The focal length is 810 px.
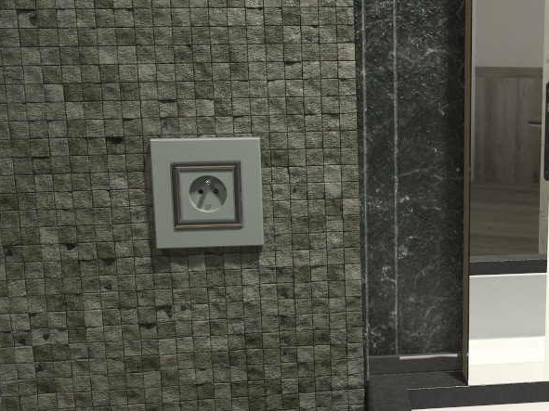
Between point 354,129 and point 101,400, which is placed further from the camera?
point 101,400

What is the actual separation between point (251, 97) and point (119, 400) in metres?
0.40

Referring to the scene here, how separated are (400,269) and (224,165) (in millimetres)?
247

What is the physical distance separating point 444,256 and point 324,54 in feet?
0.94

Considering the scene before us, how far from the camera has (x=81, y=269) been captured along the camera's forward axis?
1.01 metres

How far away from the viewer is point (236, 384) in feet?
3.39

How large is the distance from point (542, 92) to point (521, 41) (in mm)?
64

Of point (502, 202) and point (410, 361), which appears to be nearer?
point (502, 202)

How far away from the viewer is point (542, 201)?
3.02 feet

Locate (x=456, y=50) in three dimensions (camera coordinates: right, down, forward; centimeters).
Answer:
(21, -18, 93)

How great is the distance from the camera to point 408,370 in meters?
1.02

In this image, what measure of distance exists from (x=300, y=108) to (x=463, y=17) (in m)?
0.22

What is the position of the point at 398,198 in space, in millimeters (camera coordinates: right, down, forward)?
(150, -9, 975)

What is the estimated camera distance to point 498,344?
0.96 metres

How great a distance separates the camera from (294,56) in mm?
942

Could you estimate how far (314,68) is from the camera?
0.94m

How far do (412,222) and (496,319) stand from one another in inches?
6.1

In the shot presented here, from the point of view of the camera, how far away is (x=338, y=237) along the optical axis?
0.99 m

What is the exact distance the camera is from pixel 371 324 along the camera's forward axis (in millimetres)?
1009

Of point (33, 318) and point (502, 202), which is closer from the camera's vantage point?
point (502, 202)

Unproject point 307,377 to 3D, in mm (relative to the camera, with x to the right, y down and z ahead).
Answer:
(42, 213, 1027)
